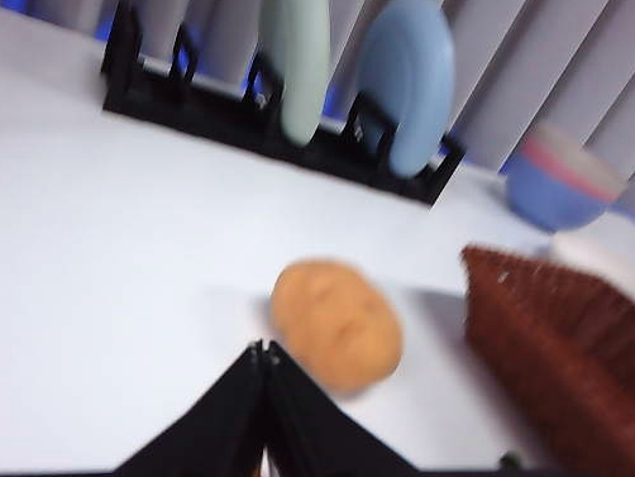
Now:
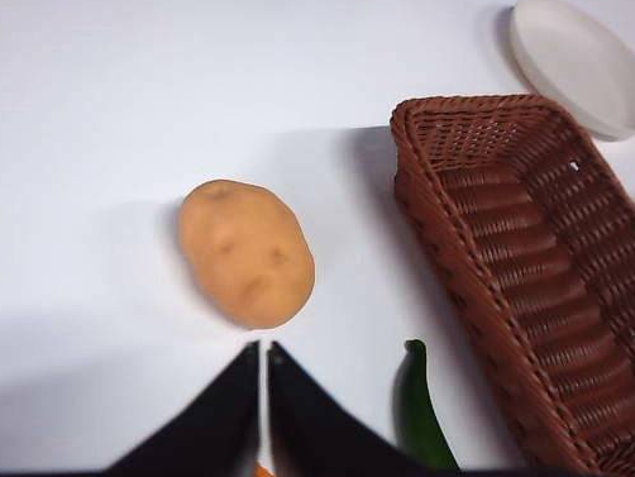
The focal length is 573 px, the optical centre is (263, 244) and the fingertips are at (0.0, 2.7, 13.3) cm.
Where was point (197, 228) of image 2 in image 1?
[294, 285]
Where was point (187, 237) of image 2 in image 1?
[283, 298]
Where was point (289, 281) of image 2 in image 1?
[381, 329]
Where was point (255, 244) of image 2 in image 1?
[349, 293]
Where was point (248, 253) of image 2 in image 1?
[342, 299]
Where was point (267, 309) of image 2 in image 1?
[360, 351]
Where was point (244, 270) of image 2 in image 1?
[339, 313]
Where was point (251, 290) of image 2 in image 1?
[345, 331]
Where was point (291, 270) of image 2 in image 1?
[383, 321]
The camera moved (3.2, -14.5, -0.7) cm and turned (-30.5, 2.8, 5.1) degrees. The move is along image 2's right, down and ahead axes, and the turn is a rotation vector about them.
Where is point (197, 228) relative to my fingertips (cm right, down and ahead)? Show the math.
Same point in image 1: (294, 285)
Lens distortion: small
Corrected for the turn = (294, 285) rotated by (30.5, -2.8, -5.1) degrees = (256, -42)
Shift in y = -42 - 228 = -270 px
Pixels from centre = -42 - 244 = -286 px
Depth = (focal length * move down - pixels from centre * move ahead) / shift = (573 * (-14.5) - (-286) * (-0.7)) / (-270) = (-8308.5 - 200.2) / (-270) = -8508.7 / (-270) = 31.5 cm
Right of the camera = (x - centre x) * depth / focal length = (197 - 263) * 31.5 / 573 = -3.6 cm
Down from the camera = (y - centre y) * depth / focal length = (228 - 244) * 31.5 / 573 = -0.9 cm
Offset = (right, down, depth) - fingertips = (-3.6, -0.9, 31.5) - (0.0, 2.7, 13.3) = (-3.6, -3.6, 18.2) cm
Between the fingers? no
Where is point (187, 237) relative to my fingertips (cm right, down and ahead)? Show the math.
Same point in image 1: (283, 298)
Lens distortion: small
Corrected for the turn = (283, 298) rotated by (30.5, -2.8, -5.1) degrees = (245, -25)
Shift in y = -25 - 237 = -262 px
Pixels from centre = -25 - 244 = -269 px
Depth = (focal length * move down - pixels from centre * move ahead) / shift = (573 * (-14.5) - (-269) * (-0.7)) / (-262) = (-8308.5 - 188.3) / (-262) = -8496.8 / (-262) = 32.4 cm
Right of the camera = (x - centre x) * depth / focal length = (187 - 263) * 32.4 / 573 = -4.3 cm
Down from the camera = (y - centre y) * depth / focal length = (237 - 244) * 32.4 / 573 = -0.4 cm
Offset = (right, down, depth) - fingertips = (-4.3, -0.4, 32.4) - (0.0, 2.7, 13.3) = (-4.3, -3.1, 19.1) cm
Between the fingers? no
